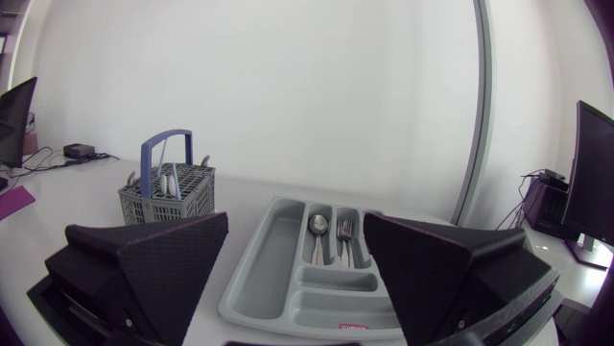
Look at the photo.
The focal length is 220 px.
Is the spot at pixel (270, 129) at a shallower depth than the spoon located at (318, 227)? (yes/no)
no
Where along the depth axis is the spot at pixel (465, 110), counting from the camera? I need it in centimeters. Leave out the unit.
71.8
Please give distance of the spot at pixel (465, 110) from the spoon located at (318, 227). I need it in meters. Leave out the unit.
0.806
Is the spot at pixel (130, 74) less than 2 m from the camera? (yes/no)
yes
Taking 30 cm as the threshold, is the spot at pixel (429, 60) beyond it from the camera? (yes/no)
yes
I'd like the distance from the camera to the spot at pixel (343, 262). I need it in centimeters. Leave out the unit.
38.3
